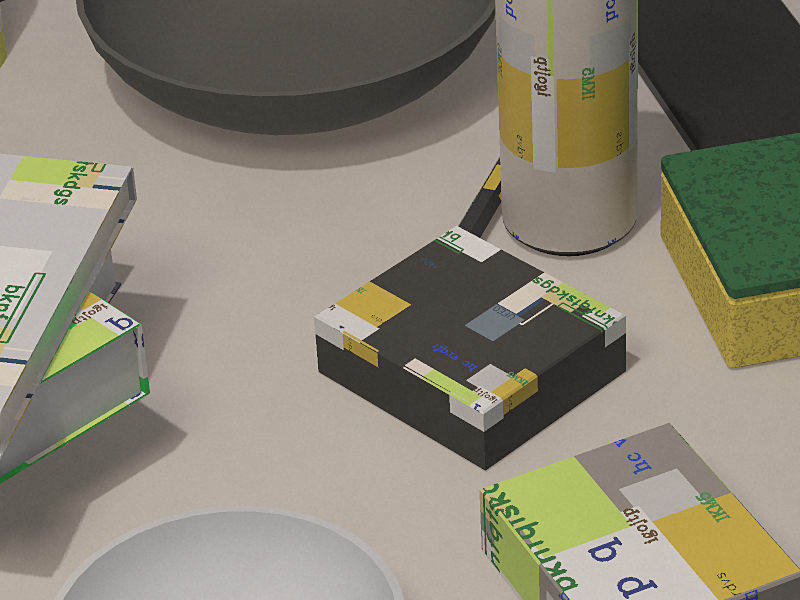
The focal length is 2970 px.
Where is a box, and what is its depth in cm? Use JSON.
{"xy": [471, 346], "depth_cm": 106.4}
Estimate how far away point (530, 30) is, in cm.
108.9
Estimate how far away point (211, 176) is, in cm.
120.6
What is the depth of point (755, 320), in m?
1.077
